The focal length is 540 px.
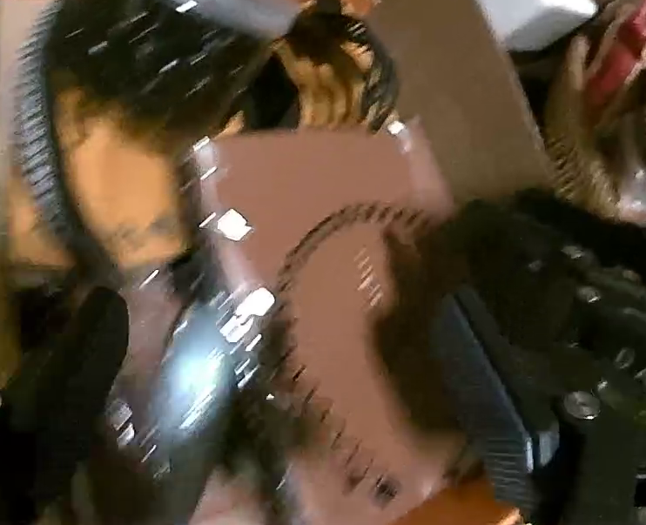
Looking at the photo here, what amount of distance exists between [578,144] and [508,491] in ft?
1.104

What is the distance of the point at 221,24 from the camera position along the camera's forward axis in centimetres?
16.5

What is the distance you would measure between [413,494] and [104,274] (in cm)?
15.4

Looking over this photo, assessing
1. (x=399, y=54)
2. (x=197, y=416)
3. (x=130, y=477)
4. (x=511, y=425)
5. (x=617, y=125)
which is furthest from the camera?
(x=617, y=125)

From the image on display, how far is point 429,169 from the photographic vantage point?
27.2 cm

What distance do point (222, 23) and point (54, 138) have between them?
0.233ft

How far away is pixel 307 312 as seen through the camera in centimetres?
20.7

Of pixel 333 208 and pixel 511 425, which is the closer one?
pixel 511 425

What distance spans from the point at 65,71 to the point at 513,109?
0.715 ft

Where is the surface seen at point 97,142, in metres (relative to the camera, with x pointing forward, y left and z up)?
(0.184, 0.084, 0.043)

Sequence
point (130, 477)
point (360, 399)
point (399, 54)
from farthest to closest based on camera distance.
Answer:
point (399, 54) > point (360, 399) > point (130, 477)

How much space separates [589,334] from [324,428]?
106 mm

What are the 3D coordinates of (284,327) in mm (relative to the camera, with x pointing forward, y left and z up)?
(197, 14, -24)

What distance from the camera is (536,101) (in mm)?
460

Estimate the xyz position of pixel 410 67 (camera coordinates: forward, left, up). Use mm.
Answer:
(311, -55, 117)

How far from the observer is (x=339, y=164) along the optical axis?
0.235m

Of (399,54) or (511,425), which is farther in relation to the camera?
(399,54)

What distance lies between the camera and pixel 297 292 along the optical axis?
20.7cm

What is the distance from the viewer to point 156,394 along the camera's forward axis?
0.188 meters

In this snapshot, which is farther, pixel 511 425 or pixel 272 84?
pixel 272 84

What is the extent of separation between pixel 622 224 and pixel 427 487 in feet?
0.452

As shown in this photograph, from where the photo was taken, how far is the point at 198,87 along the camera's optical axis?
0.181 meters

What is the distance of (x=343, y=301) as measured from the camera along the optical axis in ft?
0.714
